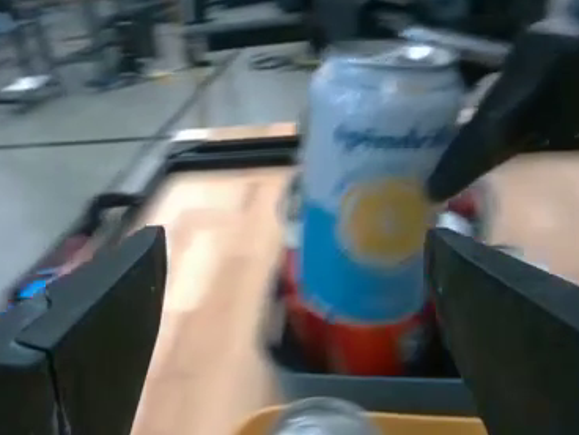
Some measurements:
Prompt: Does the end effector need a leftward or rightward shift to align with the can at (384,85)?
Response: Hmm, right.

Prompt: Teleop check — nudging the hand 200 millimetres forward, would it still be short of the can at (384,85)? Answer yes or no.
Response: No.

